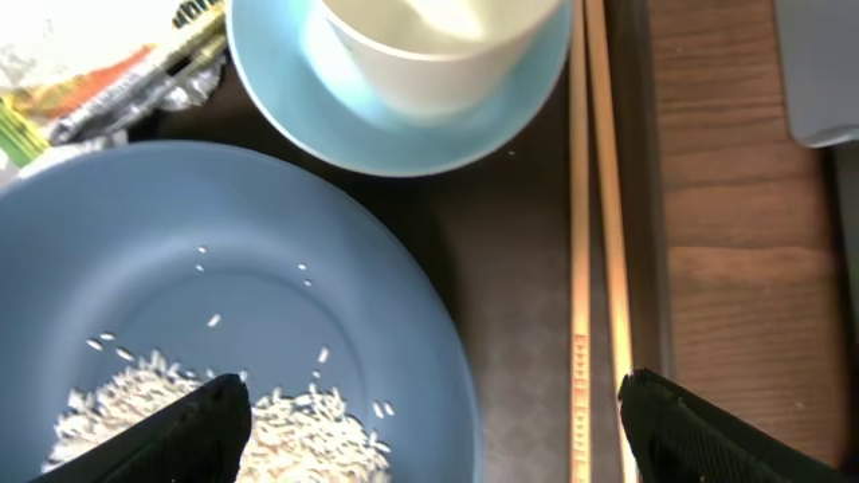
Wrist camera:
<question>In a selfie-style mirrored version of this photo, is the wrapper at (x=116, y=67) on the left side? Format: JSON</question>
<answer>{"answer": "no"}</answer>
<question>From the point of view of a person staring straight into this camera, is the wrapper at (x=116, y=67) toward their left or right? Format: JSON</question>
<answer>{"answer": "right"}</answer>
